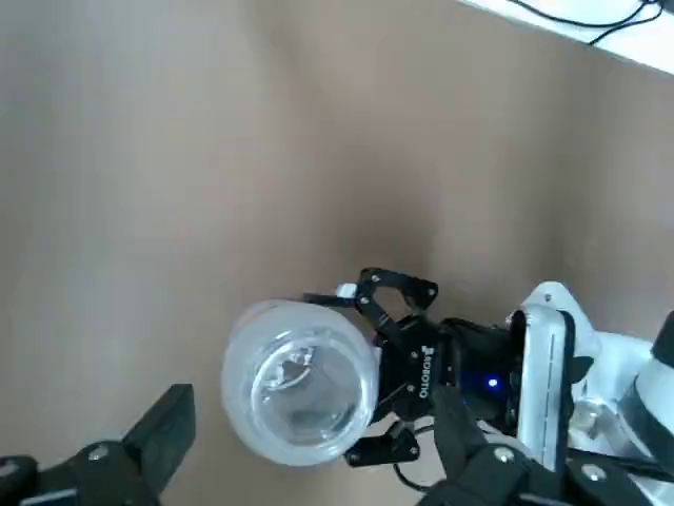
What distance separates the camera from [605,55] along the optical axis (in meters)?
0.533

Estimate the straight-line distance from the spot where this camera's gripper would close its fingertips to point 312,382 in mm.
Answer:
57

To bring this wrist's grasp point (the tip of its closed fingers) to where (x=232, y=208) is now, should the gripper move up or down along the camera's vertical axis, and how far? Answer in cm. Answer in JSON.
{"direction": "up", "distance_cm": 10.2}

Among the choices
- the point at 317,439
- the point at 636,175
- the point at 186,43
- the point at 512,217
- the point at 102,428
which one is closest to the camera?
the point at 317,439

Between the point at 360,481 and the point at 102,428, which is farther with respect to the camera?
the point at 360,481

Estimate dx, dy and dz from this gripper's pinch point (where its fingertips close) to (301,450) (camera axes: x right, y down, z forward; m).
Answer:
(-0.010, 0.043, 0.042)

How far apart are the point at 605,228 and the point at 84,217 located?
59.4cm

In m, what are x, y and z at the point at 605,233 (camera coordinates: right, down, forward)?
(0.338, -0.032, 0.514)

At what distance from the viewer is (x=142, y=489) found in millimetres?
77

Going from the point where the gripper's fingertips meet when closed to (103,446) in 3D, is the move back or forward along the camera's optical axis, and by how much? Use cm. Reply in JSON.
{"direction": "back", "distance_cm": 5.8}

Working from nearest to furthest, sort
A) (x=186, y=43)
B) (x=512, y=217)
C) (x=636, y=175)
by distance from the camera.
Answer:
(x=186, y=43), (x=512, y=217), (x=636, y=175)

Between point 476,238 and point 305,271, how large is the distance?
20.2cm

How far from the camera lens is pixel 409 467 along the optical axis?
432 millimetres

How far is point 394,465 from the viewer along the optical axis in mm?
406

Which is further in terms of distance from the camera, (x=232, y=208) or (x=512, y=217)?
(x=512, y=217)

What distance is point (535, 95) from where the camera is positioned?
0.506 metres

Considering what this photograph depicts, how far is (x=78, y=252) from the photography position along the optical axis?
1.251 feet

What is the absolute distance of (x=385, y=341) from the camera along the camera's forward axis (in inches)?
12.13

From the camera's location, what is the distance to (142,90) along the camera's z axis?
40.5 cm

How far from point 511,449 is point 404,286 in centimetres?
22.5

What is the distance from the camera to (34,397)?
36.3 centimetres

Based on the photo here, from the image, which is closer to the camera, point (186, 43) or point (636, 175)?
point (186, 43)

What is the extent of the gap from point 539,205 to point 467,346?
27.5 centimetres

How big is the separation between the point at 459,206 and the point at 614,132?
25.1 centimetres

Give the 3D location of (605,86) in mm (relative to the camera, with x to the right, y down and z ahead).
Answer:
(349, -225, 531)

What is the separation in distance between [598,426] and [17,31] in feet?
2.020

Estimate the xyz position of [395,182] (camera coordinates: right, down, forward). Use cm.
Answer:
(6.3, -8.5, 45.6)
